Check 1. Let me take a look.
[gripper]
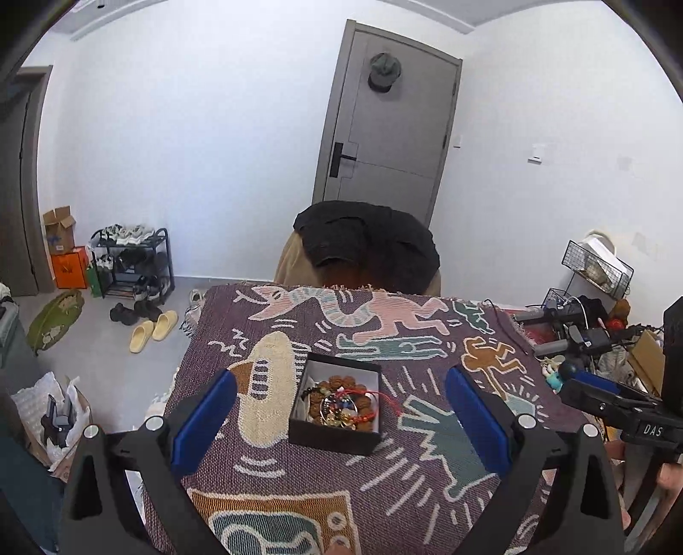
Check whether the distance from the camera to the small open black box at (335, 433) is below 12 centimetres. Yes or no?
No

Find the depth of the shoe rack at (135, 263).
It's roughly 143.2 centimetres from the lens.

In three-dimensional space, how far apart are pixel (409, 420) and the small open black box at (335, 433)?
That's roughly 13.9 centimetres.

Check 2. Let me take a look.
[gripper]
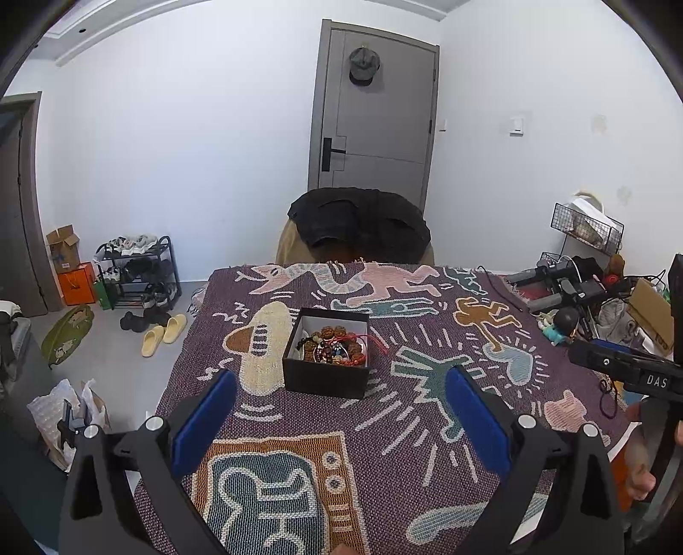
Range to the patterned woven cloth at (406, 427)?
That's 29.1 centimetres.

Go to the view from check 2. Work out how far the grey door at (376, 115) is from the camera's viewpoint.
The grey door at (376, 115) sits about 152.4 centimetres away.

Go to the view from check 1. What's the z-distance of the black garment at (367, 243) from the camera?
Estimated at 80.8 centimetres.

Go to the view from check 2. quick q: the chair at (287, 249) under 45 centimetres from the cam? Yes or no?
No

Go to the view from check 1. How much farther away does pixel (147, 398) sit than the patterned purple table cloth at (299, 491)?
It's 72.8 centimetres deeper.

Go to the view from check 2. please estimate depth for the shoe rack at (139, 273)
151.0 centimetres, roughly.

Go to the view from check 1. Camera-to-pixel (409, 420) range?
Estimated at 34.8 centimetres.

